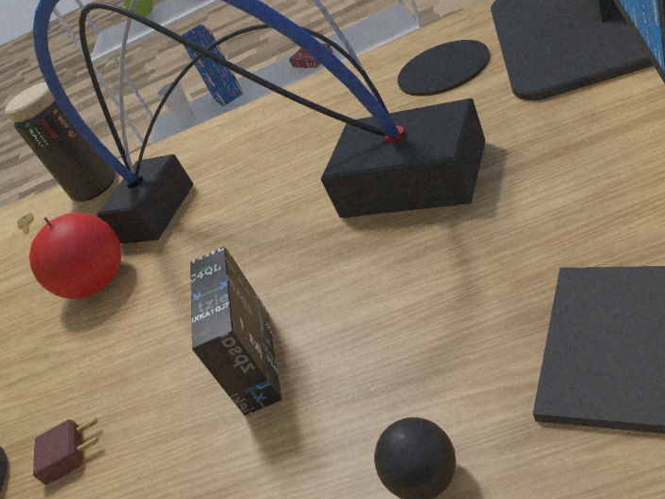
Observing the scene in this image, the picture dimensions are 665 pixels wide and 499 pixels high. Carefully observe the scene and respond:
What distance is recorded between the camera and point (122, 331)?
592 mm

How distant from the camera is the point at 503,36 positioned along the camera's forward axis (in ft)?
2.267

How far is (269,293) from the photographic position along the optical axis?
0.554m

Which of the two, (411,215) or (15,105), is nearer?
(411,215)

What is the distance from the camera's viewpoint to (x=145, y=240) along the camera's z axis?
686 millimetres

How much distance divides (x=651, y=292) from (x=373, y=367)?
17.3 cm

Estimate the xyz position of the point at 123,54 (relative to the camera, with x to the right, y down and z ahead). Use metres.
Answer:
(-0.182, -0.170, 0.601)

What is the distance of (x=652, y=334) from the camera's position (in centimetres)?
38.6

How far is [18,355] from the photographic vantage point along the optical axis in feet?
2.060

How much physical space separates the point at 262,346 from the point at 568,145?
0.928ft

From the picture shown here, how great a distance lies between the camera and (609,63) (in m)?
0.586

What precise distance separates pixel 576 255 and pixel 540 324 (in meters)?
0.061

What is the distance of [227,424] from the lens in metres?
0.468

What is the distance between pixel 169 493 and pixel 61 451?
0.098 meters

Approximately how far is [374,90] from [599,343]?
9.91 inches

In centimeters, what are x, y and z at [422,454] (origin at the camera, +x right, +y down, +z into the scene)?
(4.5, 10.2, 35.0)

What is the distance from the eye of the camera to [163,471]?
460 millimetres

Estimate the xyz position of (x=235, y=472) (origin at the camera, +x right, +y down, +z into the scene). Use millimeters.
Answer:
(-61, 140, 436)

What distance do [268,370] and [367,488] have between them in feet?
0.353
